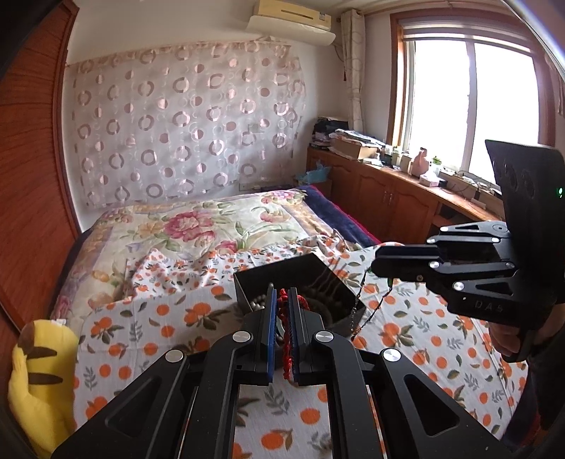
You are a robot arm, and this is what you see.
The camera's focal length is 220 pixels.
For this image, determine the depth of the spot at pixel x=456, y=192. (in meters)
About 1.189 m from the camera.

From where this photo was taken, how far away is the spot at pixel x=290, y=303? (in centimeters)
I'd say 10.7 cm.

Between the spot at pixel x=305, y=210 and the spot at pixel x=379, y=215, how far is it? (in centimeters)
About 66.5 cm, straight-line.

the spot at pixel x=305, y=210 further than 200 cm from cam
no

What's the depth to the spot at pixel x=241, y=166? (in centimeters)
About 201.7 cm.

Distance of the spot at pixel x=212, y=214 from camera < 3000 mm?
yes

